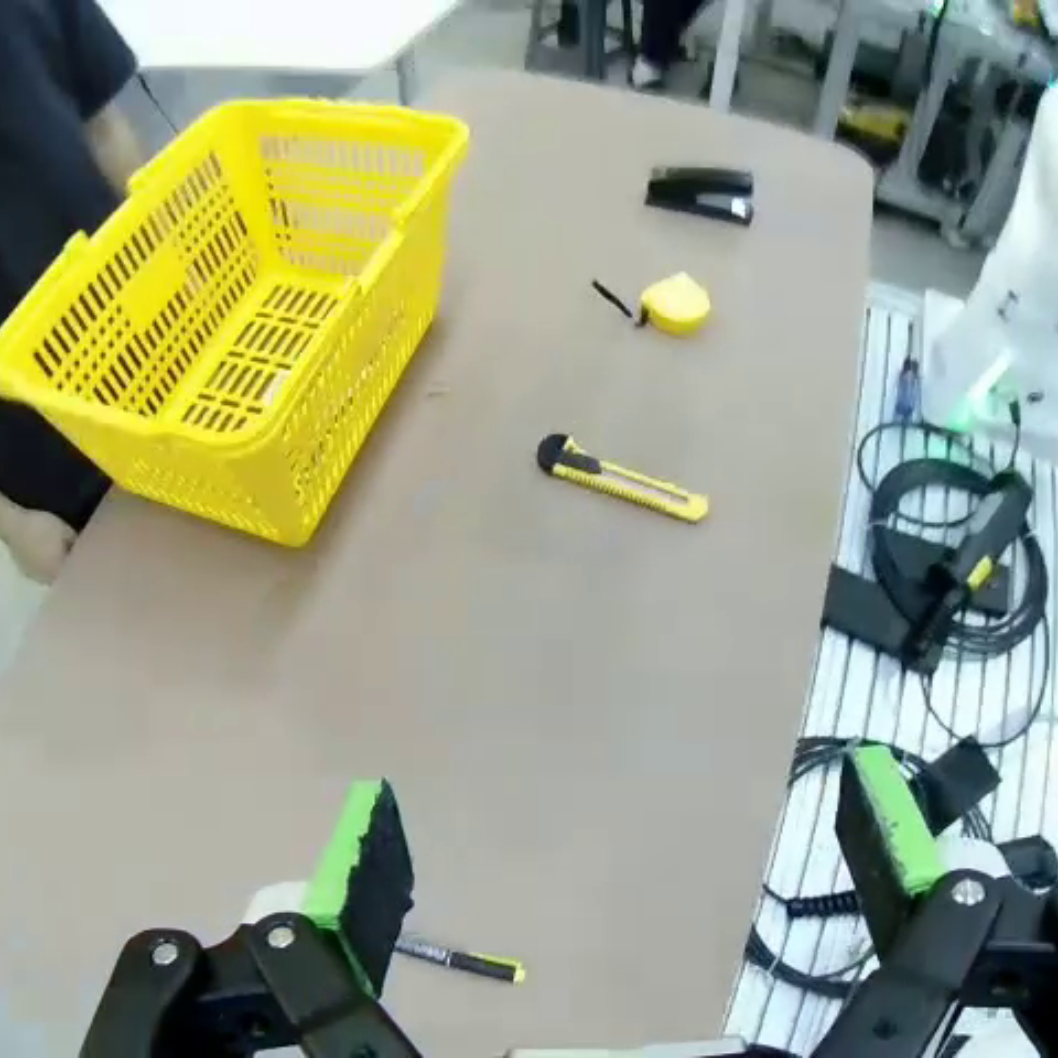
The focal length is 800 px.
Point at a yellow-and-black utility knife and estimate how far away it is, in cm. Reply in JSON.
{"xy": [565, 461], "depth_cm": 63.4}
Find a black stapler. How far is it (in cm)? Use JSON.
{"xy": [688, 188], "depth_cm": 79.5}
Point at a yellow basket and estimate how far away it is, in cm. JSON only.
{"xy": [217, 342], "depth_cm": 67.9}
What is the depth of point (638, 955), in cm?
46.0
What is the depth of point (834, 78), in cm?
190.9
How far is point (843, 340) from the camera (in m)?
0.735
